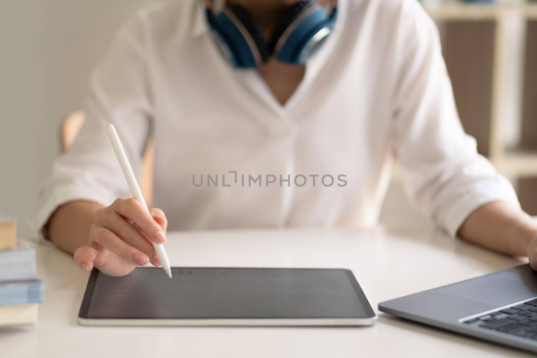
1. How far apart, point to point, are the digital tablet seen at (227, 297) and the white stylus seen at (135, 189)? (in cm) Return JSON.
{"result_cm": 12.0}
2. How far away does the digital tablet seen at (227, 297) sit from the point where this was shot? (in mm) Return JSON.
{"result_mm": 712}
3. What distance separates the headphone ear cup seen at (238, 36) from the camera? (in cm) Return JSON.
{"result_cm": 102.0}
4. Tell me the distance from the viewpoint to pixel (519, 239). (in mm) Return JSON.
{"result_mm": 854}
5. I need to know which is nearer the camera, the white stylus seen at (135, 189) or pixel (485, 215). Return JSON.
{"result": "white stylus seen at (135, 189)"}
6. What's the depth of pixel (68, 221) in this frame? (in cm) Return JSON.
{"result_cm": 90.7}
